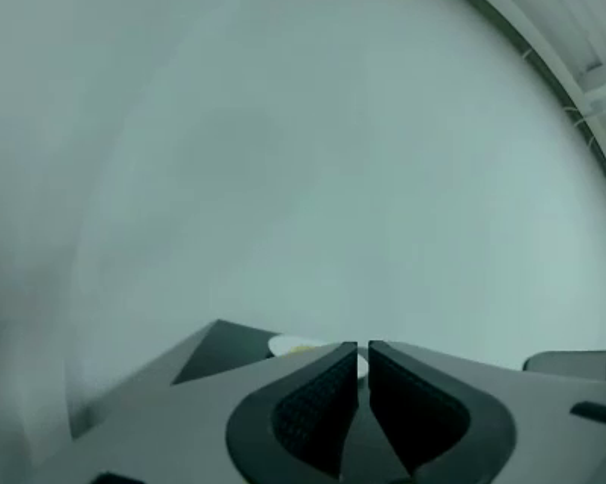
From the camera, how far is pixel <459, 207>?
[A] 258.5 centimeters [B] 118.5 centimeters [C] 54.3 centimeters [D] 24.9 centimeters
C
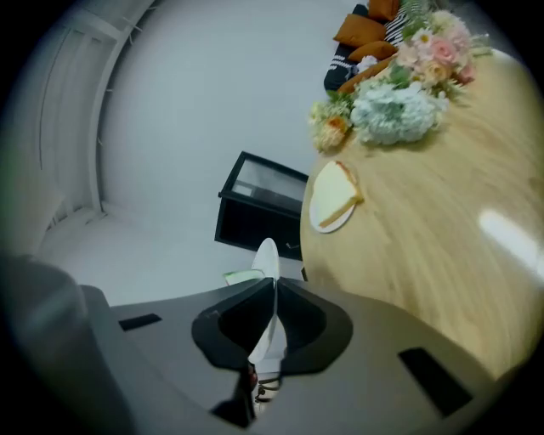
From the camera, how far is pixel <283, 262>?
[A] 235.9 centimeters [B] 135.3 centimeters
B
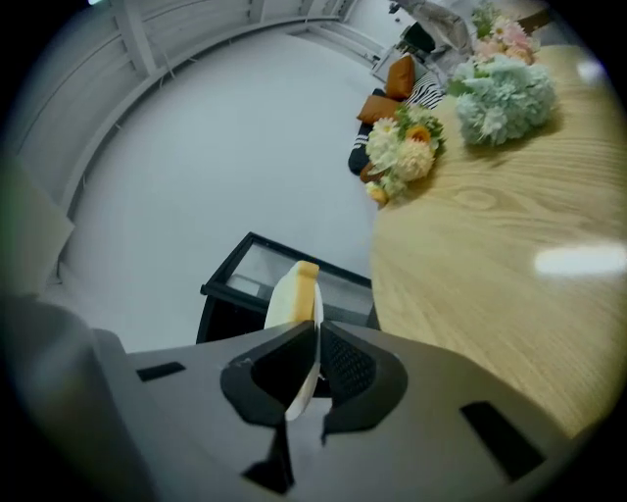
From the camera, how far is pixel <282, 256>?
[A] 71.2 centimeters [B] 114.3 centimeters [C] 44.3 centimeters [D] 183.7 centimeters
A
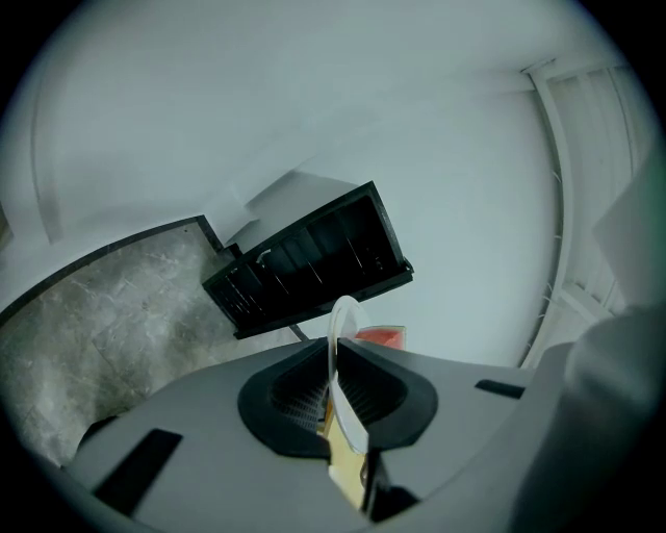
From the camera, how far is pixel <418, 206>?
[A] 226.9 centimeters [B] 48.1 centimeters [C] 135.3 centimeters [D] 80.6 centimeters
D
